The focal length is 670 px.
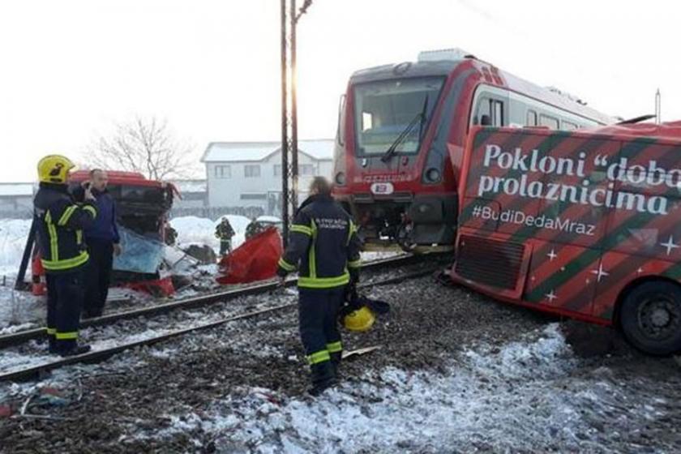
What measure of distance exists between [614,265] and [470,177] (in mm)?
2007

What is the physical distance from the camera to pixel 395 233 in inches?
421

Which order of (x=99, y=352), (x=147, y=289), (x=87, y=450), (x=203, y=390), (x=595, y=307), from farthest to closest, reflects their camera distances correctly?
(x=147, y=289), (x=595, y=307), (x=99, y=352), (x=203, y=390), (x=87, y=450)

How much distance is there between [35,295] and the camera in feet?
31.6

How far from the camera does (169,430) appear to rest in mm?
4254

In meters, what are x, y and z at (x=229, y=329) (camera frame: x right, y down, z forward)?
(-1.20, 1.10, 7.14)

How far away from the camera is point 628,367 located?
6562mm

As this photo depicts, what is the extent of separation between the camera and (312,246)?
5051mm

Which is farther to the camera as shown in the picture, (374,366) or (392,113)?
(392,113)

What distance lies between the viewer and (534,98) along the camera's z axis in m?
12.7

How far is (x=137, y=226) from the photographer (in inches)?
416

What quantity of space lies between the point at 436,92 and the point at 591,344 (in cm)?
466

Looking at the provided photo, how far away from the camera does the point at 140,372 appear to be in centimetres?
551

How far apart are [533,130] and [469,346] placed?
2708mm

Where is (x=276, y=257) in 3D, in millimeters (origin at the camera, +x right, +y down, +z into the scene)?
(-1087, 519, 11367)

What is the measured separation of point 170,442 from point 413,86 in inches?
294

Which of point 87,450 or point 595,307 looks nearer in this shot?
point 87,450

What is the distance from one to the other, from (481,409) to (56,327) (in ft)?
12.6

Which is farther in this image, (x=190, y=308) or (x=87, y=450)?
(x=190, y=308)

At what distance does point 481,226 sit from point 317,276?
11.8 feet

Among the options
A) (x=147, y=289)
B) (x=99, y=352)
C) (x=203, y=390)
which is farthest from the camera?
(x=147, y=289)

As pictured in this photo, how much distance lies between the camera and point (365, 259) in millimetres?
13711

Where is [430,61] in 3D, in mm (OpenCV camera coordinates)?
(1418, -2625, 10531)
